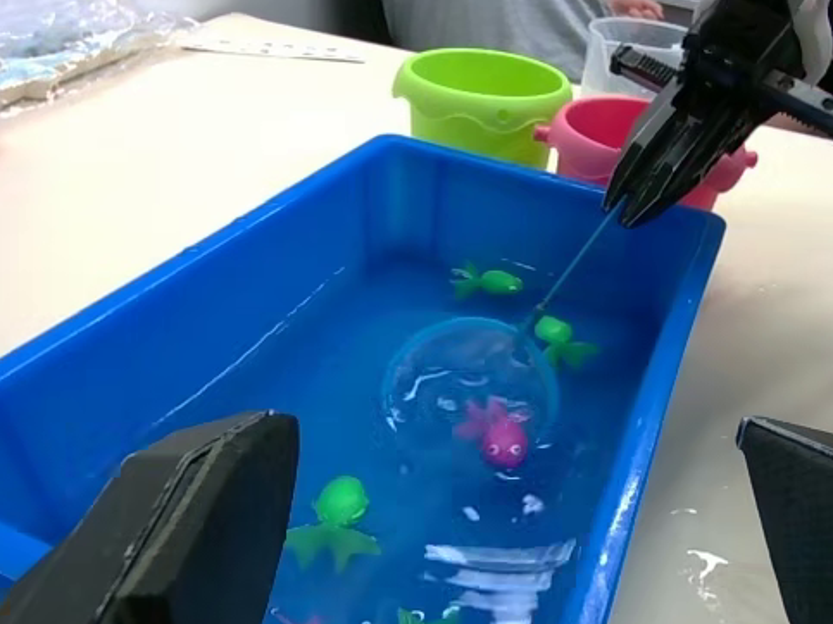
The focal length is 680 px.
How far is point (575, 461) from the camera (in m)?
0.279
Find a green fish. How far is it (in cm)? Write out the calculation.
Position in the image: (501, 283)
Edge pixels: (452, 282), (516, 276)
Apparent span = √((516 − 452)² + (282 − 276)²) = 64 px
Actual span ≈ 3.6 cm
Depth = focal length × actual span ÷ apparent span = 680 × 3.6 ÷ 64 = 38.2 cm
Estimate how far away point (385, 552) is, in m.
0.237
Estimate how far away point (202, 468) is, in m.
0.070
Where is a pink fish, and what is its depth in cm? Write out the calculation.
Position in the image: (497, 428)
Edge pixels: (465, 411), (525, 452)
Apparent span = √((525 − 465)² + (452 − 411)²) = 73 px
Actual span ≈ 3.0 cm
Depth = focal length × actual span ÷ apparent span = 680 × 3.0 ÷ 73 = 27.9 cm
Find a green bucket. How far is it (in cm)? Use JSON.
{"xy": [478, 100], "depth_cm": 41.6}
